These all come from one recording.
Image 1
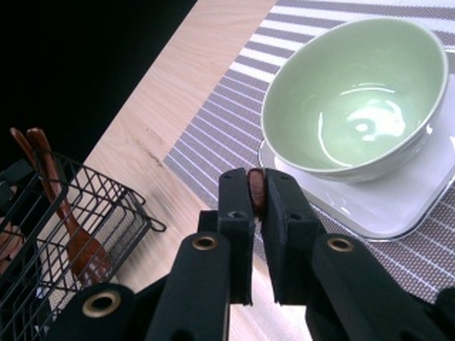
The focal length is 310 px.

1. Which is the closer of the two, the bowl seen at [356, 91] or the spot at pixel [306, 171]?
The spot at pixel [306, 171] is the nearer one.
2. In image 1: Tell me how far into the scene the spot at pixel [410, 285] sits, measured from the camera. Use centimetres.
The spot at pixel [410, 285] sits about 20 centimetres away.
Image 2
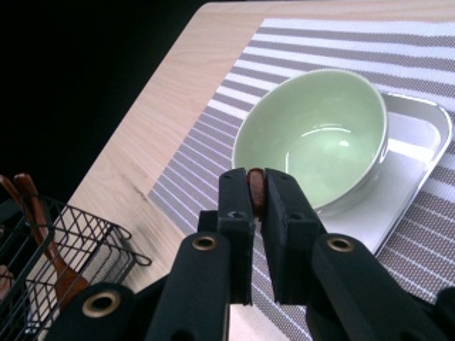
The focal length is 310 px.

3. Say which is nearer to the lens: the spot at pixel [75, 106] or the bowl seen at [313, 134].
Going with the bowl seen at [313, 134].
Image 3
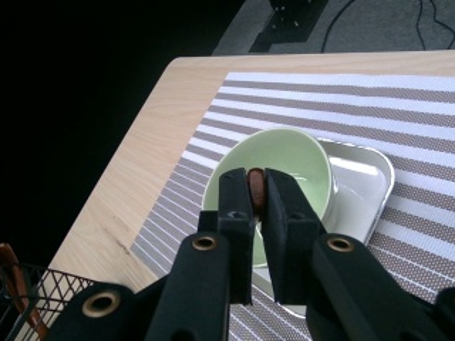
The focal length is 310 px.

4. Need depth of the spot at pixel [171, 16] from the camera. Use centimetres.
Depth: 130 centimetres.
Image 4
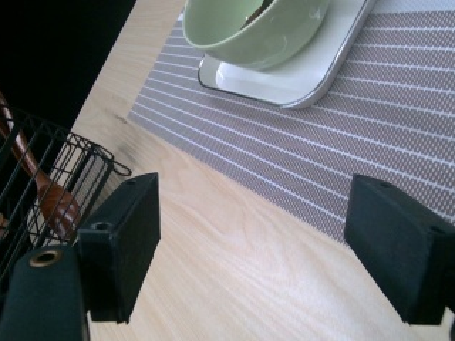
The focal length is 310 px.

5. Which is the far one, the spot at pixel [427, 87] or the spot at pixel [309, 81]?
The spot at pixel [309, 81] sits farther back.
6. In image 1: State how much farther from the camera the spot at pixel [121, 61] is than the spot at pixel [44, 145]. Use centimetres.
The spot at pixel [121, 61] is 60 centimetres farther back.
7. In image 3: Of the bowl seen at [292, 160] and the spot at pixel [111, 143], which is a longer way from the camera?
The spot at pixel [111, 143] is deeper.
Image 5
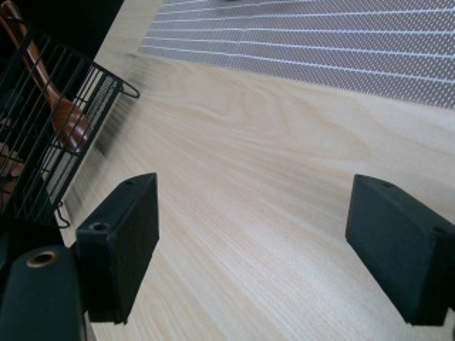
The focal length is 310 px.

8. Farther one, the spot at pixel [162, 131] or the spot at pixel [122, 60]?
The spot at pixel [122, 60] is the more distant one.
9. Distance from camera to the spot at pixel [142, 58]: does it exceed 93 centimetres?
No.
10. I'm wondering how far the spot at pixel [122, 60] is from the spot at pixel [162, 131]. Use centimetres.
Approximately 23 centimetres.
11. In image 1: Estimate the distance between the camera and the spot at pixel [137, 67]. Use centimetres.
I'd estimate 94 centimetres.
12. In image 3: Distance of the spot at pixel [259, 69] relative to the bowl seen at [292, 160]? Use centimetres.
Around 20 centimetres.
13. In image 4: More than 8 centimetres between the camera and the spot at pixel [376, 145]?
Yes.
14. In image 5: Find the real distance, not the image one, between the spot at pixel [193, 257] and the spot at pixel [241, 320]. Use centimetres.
Best guess: 6 centimetres.
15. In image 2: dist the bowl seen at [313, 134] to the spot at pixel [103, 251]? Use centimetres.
My estimate is 33 centimetres.
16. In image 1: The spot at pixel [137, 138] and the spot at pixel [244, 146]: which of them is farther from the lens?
I think the spot at pixel [137, 138].
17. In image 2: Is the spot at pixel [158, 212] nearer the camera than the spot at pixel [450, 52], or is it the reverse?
The spot at pixel [450, 52], it seems.
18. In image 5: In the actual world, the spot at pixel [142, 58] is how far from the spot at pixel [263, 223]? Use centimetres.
Straight line: 33 centimetres.
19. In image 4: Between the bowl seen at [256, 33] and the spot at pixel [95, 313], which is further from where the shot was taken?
Farther: the bowl seen at [256, 33]
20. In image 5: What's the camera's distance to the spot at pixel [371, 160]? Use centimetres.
Somewhere near 16 centimetres.
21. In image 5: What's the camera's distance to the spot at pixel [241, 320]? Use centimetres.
The camera is 18 centimetres from the spot at pixel [241, 320].
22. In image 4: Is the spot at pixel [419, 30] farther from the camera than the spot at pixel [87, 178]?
No.
